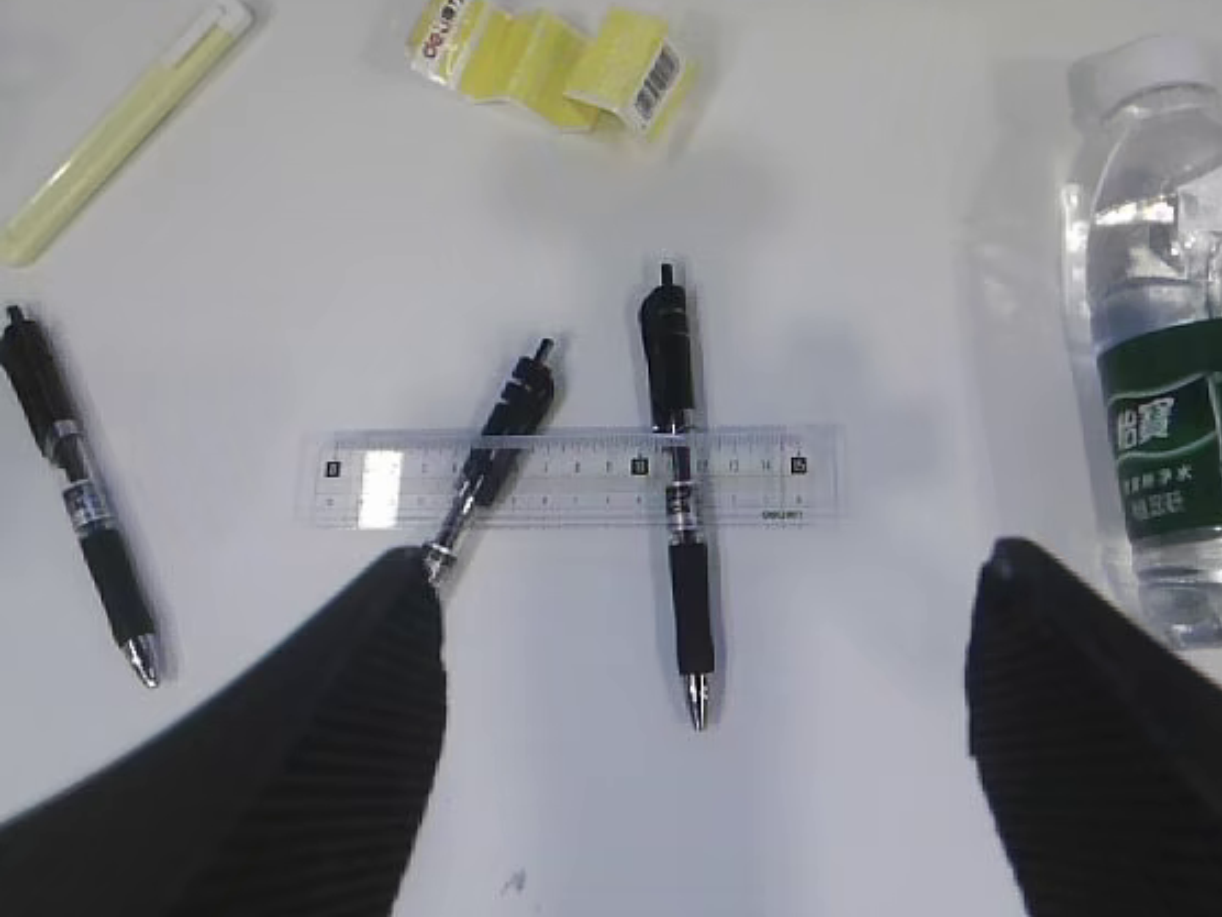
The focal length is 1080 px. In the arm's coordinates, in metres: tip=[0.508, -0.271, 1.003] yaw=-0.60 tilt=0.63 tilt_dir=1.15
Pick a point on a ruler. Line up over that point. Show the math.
Ruler: at (763, 476)
Where the gripper would land: (776, 562)
Gap right in the image ≈ -0.004 m
Gap up in the image ≈ 0.027 m
Image right, in the arm's axes = (cos(yaw), sin(yaw)) = (cos(-0.60), sin(-0.60)) = (0.825, -0.565)
Image up, in the arm's axes = (-sin(yaw), cos(yaw)) = (0.565, 0.825)
Move = gap right * image right + gap up * image up = -0.004 * (0.825, -0.565) + 0.027 * (0.565, 0.825) = (0.012, 0.025) m
Goal = tip + move = (0.508, -0.271) + (0.012, 0.025) = (0.520, -0.246) m
Length of the move = sqrt(0.012^2 + 0.025^2) = 0.028 m
Already lined up (within 0.02 m)? 0.028 >= 0.02, so no
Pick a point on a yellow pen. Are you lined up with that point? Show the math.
Yellow pen: at (223, 25)
Where the gripper would land: (776, 562)
Gap right in the image ≈ -0.204 m
Gap up in the image ≈ 0.199 m
Image right, in the arm's axes = (cos(yaw), sin(yaw)) = (cos(-0.60), sin(-0.60)) = (0.825, -0.565)
Image up, in the arm's axes = (-sin(yaw), cos(yaw)) = (0.565, 0.825)
Move = gap right * image right + gap up * image up = -0.204 * (0.825, -0.565) + 0.199 * (0.565, 0.825) = (-0.056, 0.279) m
Goal = tip + move = (0.508, -0.271) + (-0.056, 0.279) = (0.452, 0.008) m
Length of the move = sqrt((-0.056)^2 + 0.279^2) = 0.285 m
Lined up (within 0.02 m)? 0.285 >= 0.02, so no
